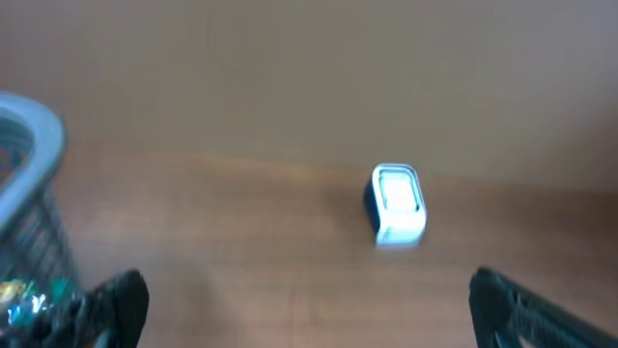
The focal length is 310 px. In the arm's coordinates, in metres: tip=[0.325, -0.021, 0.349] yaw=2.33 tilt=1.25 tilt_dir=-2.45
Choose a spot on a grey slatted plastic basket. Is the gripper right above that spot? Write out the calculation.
Grey slatted plastic basket: at (35, 250)
Going straight down, the gripper lands: below the picture
Error right in the picture ≈ -0.194 m
Error up in the picture ≈ 0.090 m
Picture right, in the arm's axes = (cos(yaw), sin(yaw)) = (cos(2.33), sin(2.33)) = (-0.688, 0.725)
Picture up, in the arm's axes = (-sin(yaw), cos(yaw)) = (-0.725, -0.688)
Move = error right · picture right + error up · picture up = -0.194 · (-0.688, 0.725) + 0.090 · (-0.725, -0.688) = (0.068, -0.203) m
New position = tip + move = (0.325, -0.021) + (0.068, -0.203) = (0.393, -0.224) m
Length of the move = √(0.068² + (-0.203)²) = 0.214 m
Lined up (within 0.02 m)? 0.214 ≥ 0.02, so no
